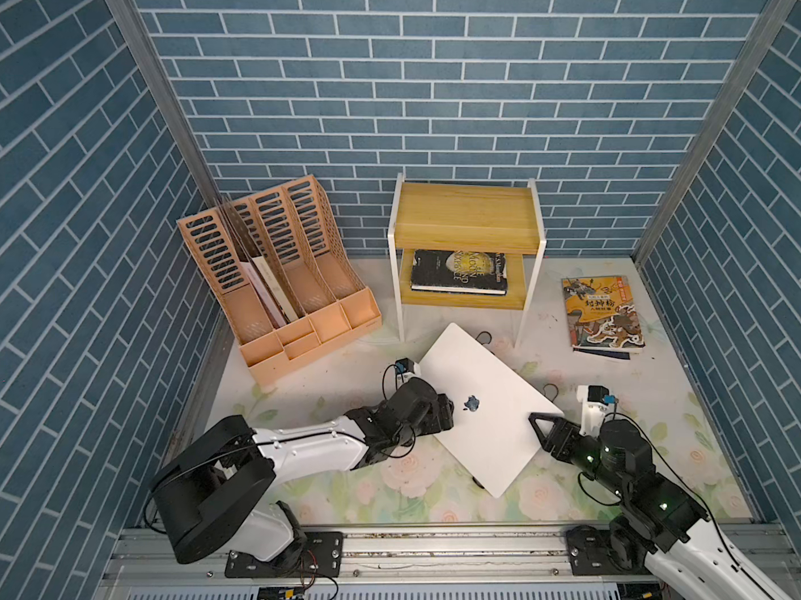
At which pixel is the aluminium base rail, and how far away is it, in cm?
(407, 556), 76.4 cm
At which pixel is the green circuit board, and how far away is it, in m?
(263, 598), 0.731 m
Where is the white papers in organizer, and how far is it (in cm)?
(279, 308), 92.7 cm
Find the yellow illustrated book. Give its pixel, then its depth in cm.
(601, 312), 108.5 cm
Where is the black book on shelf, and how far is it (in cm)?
(432, 271), 96.1 cm
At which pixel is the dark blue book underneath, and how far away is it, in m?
(605, 353), 1.022 m
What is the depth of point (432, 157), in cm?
101.5
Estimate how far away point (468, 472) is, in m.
0.835
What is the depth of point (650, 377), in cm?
99.6
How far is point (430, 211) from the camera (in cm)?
86.1
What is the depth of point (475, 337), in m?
0.911
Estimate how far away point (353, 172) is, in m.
1.052
